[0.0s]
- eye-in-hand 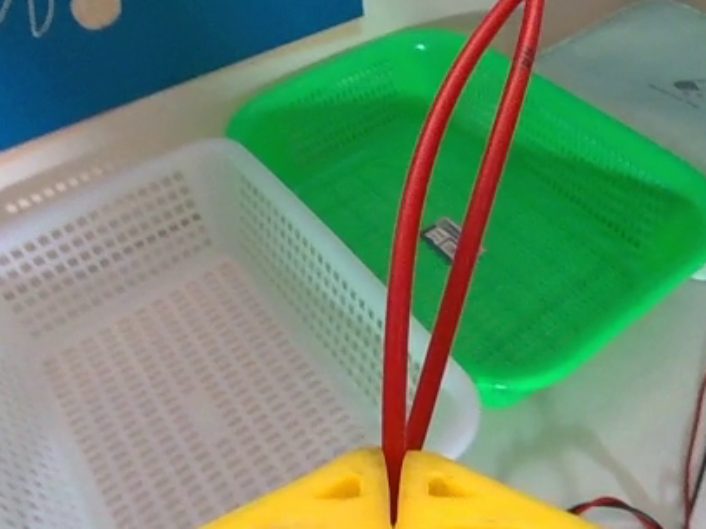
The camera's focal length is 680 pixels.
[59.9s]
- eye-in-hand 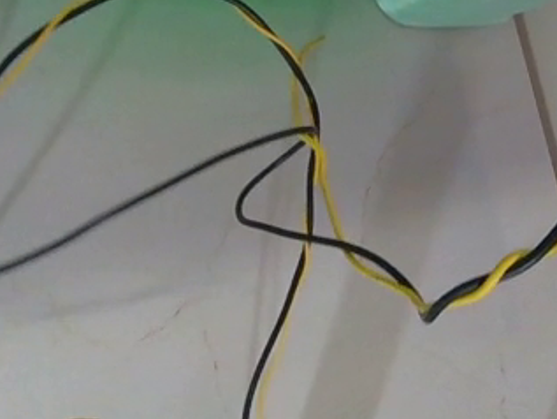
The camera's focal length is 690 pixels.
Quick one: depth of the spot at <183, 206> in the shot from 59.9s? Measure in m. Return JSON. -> {"value_m": 0.362}
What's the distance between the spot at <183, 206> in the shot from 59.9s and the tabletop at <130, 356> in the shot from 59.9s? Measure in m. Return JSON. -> {"value_m": 0.080}
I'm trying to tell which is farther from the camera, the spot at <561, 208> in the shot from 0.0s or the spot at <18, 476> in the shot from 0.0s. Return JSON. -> {"value": "spot at <561, 208> in the shot from 0.0s"}
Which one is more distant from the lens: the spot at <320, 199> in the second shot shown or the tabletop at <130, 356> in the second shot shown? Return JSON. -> {"value": "spot at <320, 199> in the second shot shown"}
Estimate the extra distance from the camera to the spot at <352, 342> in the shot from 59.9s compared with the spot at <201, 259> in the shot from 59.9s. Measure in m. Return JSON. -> {"value_m": 0.063}
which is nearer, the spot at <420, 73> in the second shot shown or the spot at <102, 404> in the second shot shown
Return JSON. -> {"value": "spot at <102, 404> in the second shot shown"}
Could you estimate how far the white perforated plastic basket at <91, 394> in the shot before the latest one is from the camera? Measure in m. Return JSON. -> {"value_m": 0.537}
